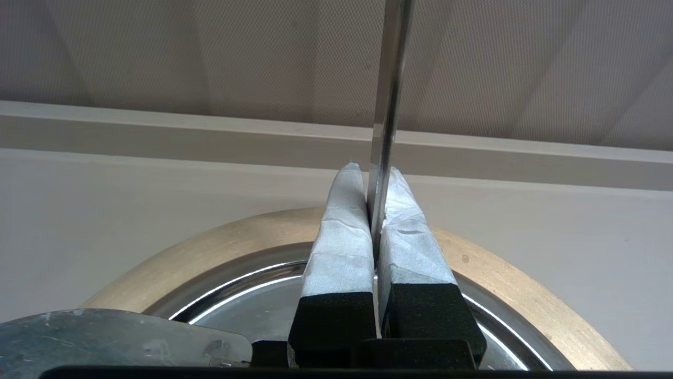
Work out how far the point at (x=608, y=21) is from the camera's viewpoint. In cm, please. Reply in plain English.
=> Relative to the camera, the point at (x=608, y=21) sits at a depth of 21.2 centimeters.
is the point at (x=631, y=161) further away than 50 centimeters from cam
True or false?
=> false
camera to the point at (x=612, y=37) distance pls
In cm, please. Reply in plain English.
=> The estimated depth of the point at (x=612, y=37) from the camera is 21.8 centimeters.
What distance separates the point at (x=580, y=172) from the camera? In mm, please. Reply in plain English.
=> The point at (x=580, y=172) sits 266 millimeters from the camera.
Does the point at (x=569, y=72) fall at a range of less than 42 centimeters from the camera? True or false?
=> true
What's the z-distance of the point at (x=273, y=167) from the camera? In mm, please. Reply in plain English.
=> From the lens, the point at (x=273, y=167) is about 265 millimeters away.
